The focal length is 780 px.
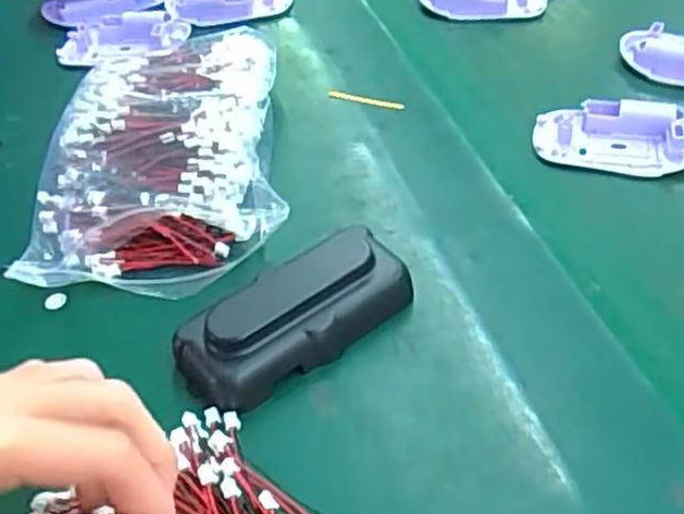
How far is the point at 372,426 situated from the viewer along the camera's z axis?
1.063 feet

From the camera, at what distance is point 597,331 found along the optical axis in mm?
344

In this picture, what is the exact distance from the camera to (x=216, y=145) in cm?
42.1

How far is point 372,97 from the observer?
494 mm

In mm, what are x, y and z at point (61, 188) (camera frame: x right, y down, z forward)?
(-148, -36, 416)

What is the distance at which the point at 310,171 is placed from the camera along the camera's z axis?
44.8cm

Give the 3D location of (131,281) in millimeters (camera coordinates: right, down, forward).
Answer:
(-106, 12, 396)

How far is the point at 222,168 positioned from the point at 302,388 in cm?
13.7

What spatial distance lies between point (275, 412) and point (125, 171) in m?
0.160

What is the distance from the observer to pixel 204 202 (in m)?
0.407

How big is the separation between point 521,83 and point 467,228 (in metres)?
0.164

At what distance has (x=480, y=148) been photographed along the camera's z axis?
1.473ft

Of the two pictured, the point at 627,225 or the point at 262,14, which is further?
the point at 262,14

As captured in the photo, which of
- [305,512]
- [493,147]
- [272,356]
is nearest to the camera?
[305,512]

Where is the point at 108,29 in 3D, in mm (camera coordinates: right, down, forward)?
(-173, -168, 577)

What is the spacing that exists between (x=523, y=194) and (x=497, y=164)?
0.087 ft

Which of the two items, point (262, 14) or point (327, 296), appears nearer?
point (327, 296)

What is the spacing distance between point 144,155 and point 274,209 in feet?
0.275

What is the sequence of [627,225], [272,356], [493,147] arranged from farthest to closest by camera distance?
[493,147] → [627,225] → [272,356]

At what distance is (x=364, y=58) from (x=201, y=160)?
16.5 centimetres

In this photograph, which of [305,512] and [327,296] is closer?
[305,512]

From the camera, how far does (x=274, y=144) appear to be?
468 millimetres

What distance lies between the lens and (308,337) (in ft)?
1.117
